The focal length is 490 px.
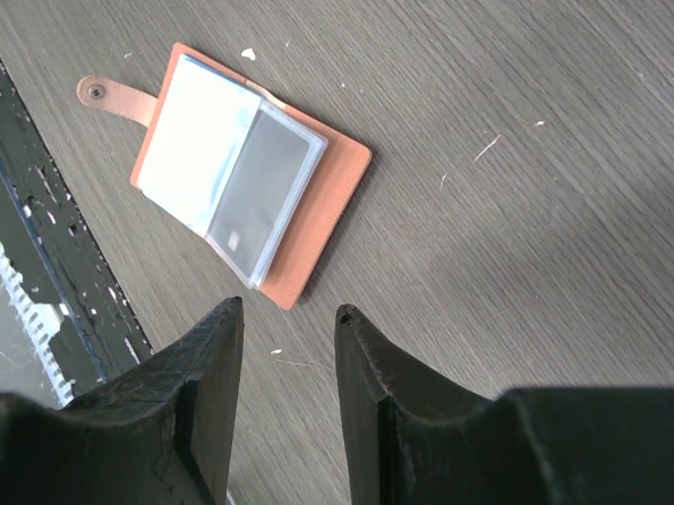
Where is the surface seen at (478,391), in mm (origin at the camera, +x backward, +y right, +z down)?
(-257, 72, 71)

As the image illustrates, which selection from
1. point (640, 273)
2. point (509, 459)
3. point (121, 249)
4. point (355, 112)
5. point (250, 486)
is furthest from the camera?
point (121, 249)

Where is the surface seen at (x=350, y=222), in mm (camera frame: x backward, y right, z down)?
(-278, 7, -17)

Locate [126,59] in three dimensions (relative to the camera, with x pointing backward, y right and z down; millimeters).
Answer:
(-338, -151, -138)

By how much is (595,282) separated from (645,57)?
0.10 meters

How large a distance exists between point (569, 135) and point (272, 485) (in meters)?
0.27

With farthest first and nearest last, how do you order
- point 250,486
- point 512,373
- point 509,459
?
point 250,486, point 512,373, point 509,459

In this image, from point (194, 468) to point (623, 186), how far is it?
217 millimetres

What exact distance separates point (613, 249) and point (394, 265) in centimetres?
10.1

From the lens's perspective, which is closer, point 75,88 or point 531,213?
point 531,213

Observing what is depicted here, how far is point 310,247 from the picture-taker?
0.888 feet

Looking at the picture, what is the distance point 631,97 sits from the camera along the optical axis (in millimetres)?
218

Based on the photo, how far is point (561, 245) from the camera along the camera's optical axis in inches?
9.24

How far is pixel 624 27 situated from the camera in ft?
0.71

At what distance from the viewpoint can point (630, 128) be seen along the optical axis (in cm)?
21.9

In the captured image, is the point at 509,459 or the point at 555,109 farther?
the point at 555,109

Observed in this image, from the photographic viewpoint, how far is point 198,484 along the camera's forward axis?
0.256 ft

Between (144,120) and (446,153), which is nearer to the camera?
(446,153)

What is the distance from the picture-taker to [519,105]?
0.24 m

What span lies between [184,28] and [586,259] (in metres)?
0.27

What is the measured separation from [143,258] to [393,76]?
0.22 meters

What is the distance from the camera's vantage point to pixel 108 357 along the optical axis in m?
0.37

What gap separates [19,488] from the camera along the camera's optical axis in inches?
1.31
